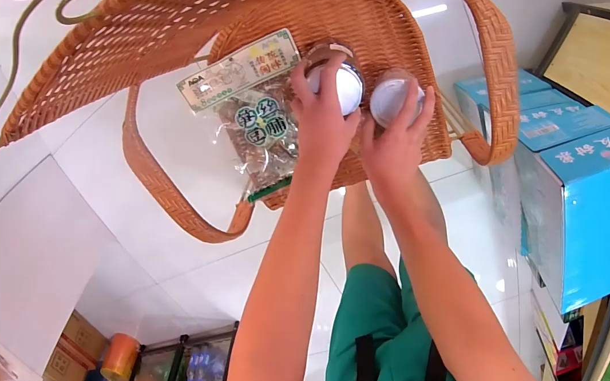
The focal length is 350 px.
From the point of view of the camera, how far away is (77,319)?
177.5 cm

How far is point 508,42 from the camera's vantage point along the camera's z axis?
1.138ft

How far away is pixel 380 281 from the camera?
699 millimetres

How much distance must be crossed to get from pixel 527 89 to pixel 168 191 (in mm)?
898

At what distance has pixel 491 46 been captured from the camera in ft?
1.15

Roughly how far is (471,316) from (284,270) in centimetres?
20.1

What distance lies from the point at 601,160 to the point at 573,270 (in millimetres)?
231

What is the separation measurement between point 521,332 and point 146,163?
2.11m

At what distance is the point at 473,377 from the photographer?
277 mm

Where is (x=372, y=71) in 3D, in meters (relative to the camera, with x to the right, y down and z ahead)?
(0.117, -0.222, 0.613)

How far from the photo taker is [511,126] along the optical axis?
0.42 meters

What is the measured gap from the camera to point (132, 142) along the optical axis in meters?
0.45

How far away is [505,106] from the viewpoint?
400 mm

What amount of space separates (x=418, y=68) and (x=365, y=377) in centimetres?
54.0

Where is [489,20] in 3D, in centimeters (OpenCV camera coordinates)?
(20.0, -20.6, 33.0)

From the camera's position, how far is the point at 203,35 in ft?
1.49

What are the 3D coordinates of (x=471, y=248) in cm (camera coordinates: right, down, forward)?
(79.9, 26.0, 154.4)
